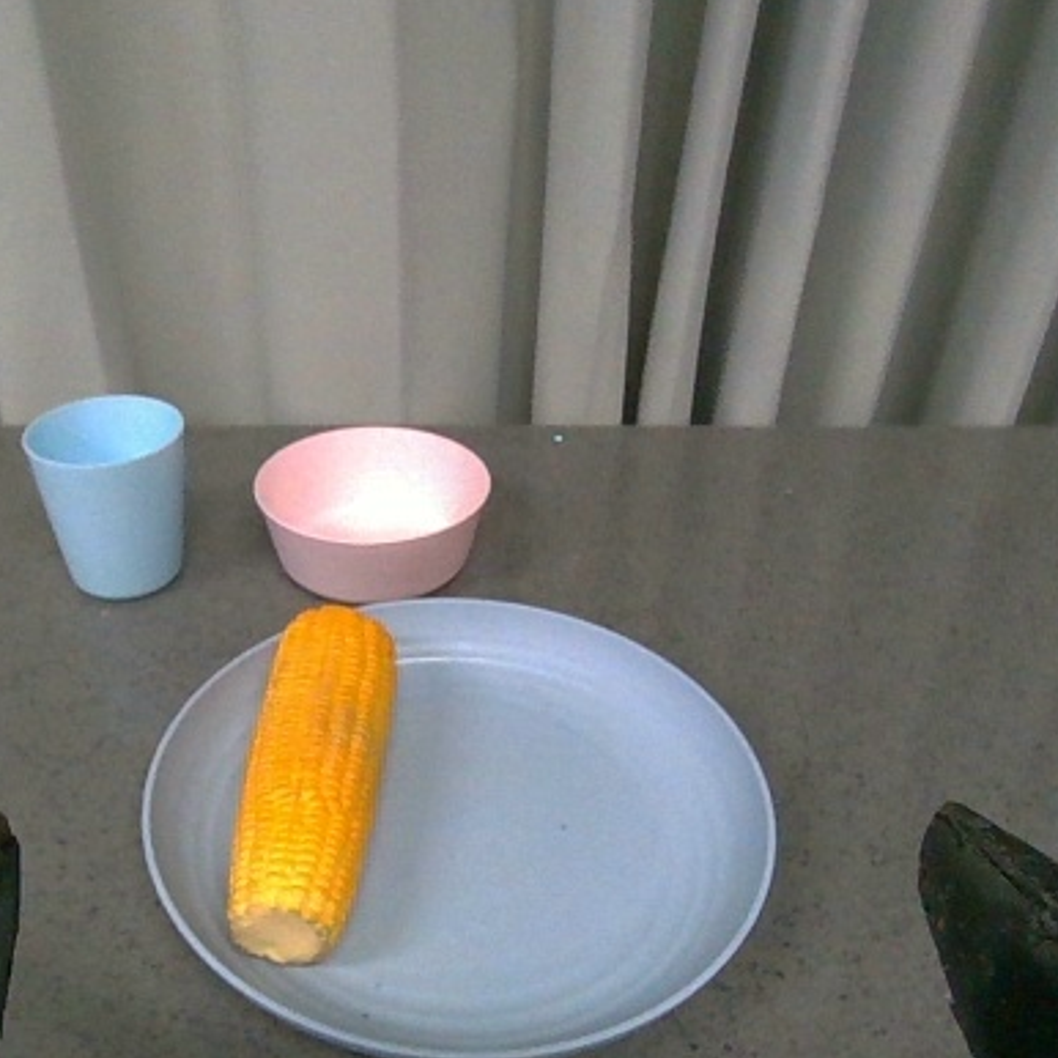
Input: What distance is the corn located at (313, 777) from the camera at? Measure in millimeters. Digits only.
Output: 376
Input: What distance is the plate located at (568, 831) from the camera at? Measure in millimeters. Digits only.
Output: 409
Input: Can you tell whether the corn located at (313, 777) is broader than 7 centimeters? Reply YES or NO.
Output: NO.
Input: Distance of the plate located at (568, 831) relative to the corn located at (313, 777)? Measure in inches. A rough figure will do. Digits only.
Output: 4
